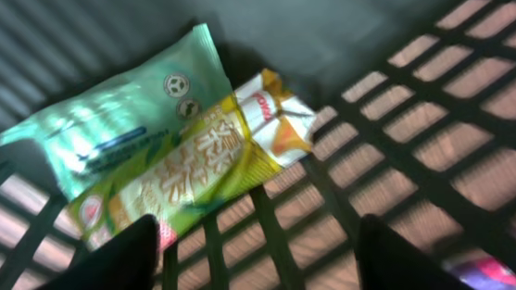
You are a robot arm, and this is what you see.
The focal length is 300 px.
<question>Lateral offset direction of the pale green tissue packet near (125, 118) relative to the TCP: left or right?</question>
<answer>left</answer>
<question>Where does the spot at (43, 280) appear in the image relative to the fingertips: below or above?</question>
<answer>below</answer>
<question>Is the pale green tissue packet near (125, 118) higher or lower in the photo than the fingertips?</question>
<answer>higher</answer>
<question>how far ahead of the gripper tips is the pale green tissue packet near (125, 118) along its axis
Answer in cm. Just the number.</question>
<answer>8.4</answer>
